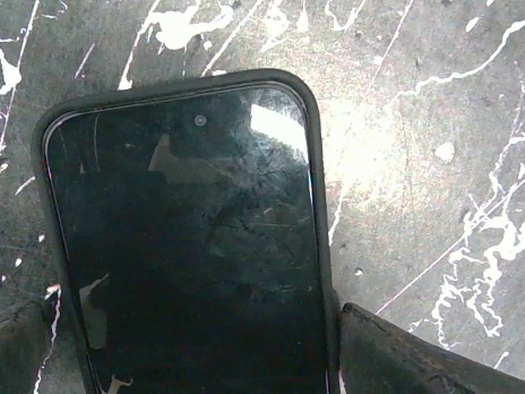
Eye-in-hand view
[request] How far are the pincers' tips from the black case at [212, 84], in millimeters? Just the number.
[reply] 67
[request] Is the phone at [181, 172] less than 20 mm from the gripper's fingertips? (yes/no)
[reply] no
